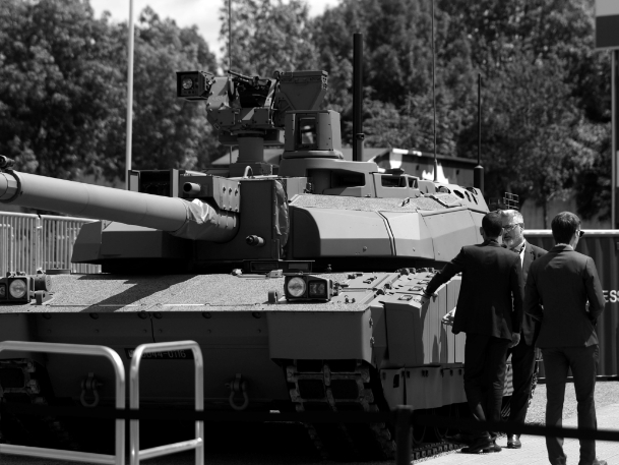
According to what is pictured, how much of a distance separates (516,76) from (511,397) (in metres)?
30.6

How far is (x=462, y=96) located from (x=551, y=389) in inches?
1409

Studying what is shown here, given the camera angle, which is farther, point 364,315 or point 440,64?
point 440,64

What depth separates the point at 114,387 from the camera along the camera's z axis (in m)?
9.95

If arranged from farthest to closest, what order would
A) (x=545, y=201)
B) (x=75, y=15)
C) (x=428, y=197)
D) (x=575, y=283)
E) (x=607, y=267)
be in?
(x=545, y=201) → (x=75, y=15) → (x=607, y=267) → (x=428, y=197) → (x=575, y=283)

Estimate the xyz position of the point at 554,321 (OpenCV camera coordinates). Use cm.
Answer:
(169, 61, 855)

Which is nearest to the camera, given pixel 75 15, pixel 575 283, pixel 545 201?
pixel 575 283

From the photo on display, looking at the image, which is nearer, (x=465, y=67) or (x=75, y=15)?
(x=75, y=15)

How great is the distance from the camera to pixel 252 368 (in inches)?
375

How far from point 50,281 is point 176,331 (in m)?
1.37

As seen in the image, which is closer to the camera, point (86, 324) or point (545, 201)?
point (86, 324)

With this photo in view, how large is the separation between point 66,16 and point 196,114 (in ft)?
19.9

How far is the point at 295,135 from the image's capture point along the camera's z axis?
11781mm

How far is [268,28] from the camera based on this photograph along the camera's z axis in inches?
1764

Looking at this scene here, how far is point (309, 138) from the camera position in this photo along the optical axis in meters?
12.1

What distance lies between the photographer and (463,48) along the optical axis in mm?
48045

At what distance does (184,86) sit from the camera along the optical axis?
12286mm

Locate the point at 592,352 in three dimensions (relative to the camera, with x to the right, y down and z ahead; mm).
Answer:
(1945, 826, 8557)

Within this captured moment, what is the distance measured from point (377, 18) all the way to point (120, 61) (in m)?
13.9

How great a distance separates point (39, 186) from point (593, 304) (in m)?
3.80

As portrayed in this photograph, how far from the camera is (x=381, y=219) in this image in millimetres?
10543

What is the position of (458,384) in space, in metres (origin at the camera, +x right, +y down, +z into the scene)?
(1.31, 1.33, 10.91)

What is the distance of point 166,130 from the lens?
39.2 meters
